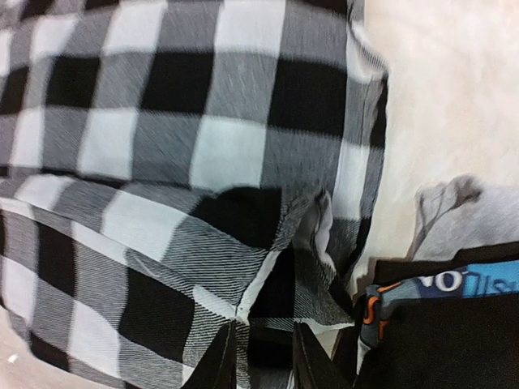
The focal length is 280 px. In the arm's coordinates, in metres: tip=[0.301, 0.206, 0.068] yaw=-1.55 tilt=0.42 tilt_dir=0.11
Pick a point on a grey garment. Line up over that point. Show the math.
Grey garment: at (464, 214)
Spot straight below the gripper: (267, 287)
Gap right in the image ≈ 0.099 m
Gap up in the image ≈ 0.041 m
Image right, in the arm's axes = (cos(yaw), sin(yaw)) = (cos(-1.55), sin(-1.55)) = (0.021, -1.000)
Image up, in the arm's axes = (-sin(yaw), cos(yaw)) = (1.000, 0.021)
Move = gap right × image right + gap up × image up = 0.099 × (0.021, -1.000) + 0.041 × (1.000, 0.021) = (0.043, -0.098) m
Target = tip + move = (0.301, 0.206) + (0.043, -0.098) = (0.344, 0.108) m
Distance to move = √(0.043² + (-0.098)²) = 0.107 m
Lined up before moving (within 0.02 m)? 0.107 ≥ 0.02, so no
